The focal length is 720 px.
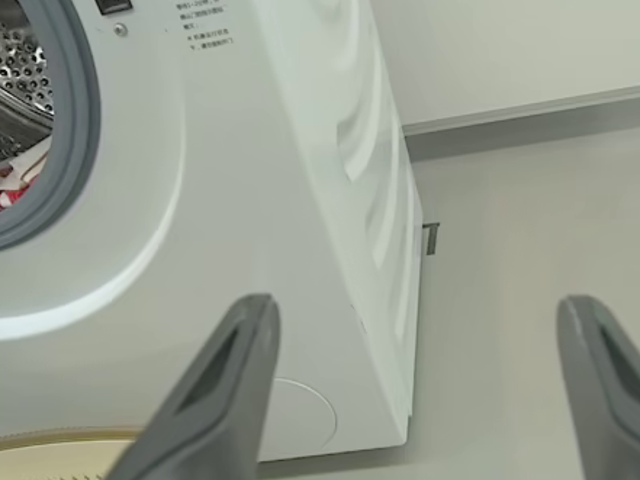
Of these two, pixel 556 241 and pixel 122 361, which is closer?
pixel 122 361

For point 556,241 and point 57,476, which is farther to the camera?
point 556,241

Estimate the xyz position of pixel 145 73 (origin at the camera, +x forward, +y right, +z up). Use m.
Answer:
(0.505, -0.115, 0.111)

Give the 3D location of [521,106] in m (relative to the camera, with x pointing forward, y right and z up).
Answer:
(1.079, 0.302, 0.202)

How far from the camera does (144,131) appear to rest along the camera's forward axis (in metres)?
0.53

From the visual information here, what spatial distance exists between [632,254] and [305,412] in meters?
0.47

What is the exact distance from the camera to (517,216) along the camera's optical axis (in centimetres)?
99.0

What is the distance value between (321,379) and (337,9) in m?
0.35

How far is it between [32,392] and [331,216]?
332 millimetres

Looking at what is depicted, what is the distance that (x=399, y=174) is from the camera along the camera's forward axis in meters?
0.90

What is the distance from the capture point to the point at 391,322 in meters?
0.66

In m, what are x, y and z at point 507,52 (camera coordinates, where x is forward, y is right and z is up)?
(1.034, 0.267, 0.268)

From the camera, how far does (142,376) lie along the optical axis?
2.085 ft

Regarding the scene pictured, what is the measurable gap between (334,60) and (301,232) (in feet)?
0.61

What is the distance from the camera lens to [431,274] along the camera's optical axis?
36.41 inches

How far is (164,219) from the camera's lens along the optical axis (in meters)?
0.56

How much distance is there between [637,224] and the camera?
903 mm

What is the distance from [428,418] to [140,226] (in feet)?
1.13

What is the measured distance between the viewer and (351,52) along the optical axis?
0.72 m

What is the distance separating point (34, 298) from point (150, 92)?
22.4 centimetres
